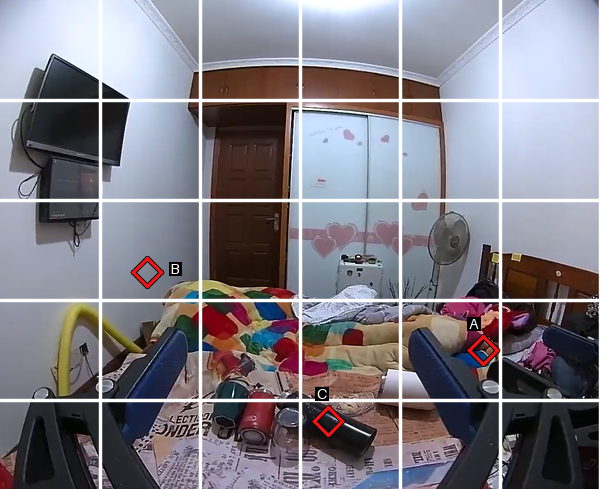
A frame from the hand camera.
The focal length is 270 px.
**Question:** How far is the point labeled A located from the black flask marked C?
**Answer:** It's about 79.6 centimetres.

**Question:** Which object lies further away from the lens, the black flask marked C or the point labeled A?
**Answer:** the point labeled A

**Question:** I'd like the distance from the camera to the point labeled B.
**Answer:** 177.4 centimetres, roughly.

